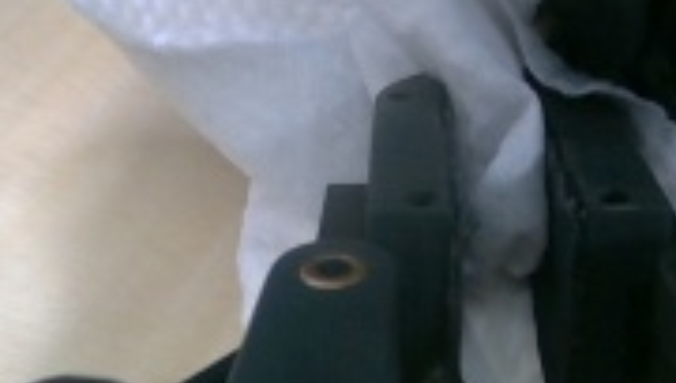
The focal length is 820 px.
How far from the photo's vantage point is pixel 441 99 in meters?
0.096

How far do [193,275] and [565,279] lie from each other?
0.217 feet

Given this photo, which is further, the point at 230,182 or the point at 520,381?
the point at 230,182

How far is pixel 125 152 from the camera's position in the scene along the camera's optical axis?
0.137 m

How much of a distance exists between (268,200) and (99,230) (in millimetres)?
27

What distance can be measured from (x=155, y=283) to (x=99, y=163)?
2.3 centimetres

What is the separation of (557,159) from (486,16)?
0.069 feet

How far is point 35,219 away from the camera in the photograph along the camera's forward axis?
0.128 meters

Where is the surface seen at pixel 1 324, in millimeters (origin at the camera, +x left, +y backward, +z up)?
(46, -119, -18)

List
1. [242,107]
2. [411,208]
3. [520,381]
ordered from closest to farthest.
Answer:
[411,208] < [520,381] < [242,107]

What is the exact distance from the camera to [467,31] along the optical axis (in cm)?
9.5

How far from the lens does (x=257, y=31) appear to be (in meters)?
0.119

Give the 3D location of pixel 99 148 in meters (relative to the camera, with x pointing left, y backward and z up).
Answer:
(0.039, -0.137, 0.007)

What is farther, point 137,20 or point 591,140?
point 137,20

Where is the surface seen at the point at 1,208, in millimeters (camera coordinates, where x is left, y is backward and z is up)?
(50, -127, -2)

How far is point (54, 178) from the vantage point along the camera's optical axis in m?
0.132

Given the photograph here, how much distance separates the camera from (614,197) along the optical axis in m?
0.077

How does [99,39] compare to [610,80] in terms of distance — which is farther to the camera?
[99,39]

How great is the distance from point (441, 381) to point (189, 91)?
6.0 centimetres

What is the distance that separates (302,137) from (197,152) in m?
0.019

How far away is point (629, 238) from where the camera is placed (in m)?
0.074

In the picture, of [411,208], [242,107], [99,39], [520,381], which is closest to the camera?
[411,208]

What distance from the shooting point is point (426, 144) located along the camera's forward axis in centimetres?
8.7
